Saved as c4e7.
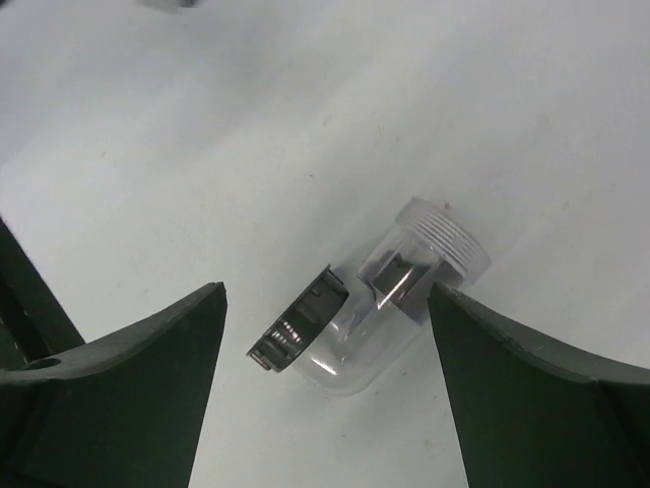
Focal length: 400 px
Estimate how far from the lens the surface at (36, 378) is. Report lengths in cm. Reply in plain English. From where the picture was taken, the surface at (36, 378) is about 6 cm away.
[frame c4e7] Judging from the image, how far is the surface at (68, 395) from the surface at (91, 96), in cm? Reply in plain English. The straight-line distance between the surface at (68, 395) and the surface at (91, 96) is 34 cm.
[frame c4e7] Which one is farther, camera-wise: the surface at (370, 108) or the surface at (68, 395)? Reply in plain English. Between the surface at (68, 395) and the surface at (370, 108), the one that lies farther from the camera is the surface at (370, 108).
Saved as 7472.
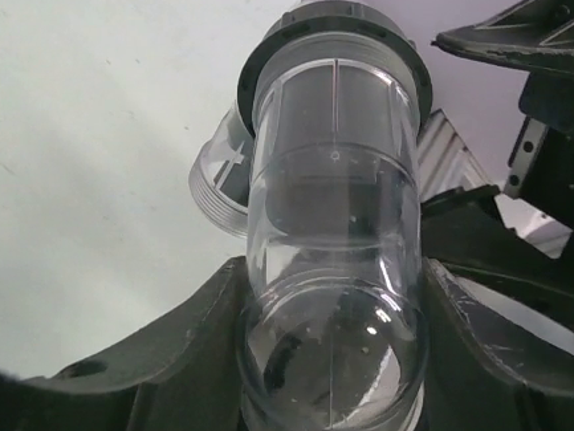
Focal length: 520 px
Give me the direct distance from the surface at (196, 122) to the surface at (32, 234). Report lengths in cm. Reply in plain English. The surface at (196, 122) and the surface at (32, 234) sit about 18 cm from each other.
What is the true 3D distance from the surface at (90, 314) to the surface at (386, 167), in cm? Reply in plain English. The straight-line distance between the surface at (90, 314) and the surface at (386, 167) is 31 cm.
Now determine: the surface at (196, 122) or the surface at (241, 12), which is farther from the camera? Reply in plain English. Given the surface at (196, 122) and the surface at (241, 12), the farther one from the lens is the surface at (241, 12).
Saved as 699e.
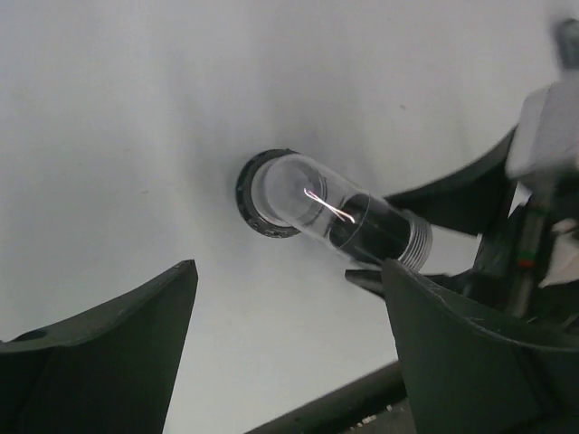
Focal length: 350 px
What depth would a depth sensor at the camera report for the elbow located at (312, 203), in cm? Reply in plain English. From where the picture was taken, the elbow located at (312, 203) is about 23 cm away.
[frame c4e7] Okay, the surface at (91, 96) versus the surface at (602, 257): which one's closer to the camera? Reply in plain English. Comparing the surface at (91, 96) with the surface at (602, 257), the nearer to the camera is the surface at (602, 257).
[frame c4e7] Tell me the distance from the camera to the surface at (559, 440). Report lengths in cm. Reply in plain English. The estimated depth of the surface at (559, 440) from the camera is 7 cm.
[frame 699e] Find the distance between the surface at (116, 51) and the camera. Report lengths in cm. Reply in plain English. The camera is separated from the surface at (116, 51) by 25 cm.
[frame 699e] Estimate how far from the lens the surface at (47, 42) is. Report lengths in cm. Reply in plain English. The surface at (47, 42) sits 24 cm from the camera.
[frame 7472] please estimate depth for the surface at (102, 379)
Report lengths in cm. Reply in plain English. Along the camera's viewing axis, the surface at (102, 379) is 7 cm out.
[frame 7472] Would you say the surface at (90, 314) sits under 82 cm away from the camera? Yes.
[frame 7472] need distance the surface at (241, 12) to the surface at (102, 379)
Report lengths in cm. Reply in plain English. Straight-line distance, the surface at (241, 12) to the surface at (102, 379): 58 cm.
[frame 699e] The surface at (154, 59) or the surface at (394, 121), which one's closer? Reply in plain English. Weighing the surface at (394, 121) against the surface at (154, 59) for camera distance, the nearer is the surface at (154, 59).
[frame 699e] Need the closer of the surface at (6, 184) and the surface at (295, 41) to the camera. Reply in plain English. Comparing how far the surface at (6, 184) and the surface at (295, 41) are from the camera, the nearer is the surface at (6, 184).
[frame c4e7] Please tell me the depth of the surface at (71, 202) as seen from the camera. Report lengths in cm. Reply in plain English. Measured from the camera, the surface at (71, 202) is 31 cm away.
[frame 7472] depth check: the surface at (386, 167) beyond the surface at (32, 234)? No.
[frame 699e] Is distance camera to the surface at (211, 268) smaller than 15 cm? No.
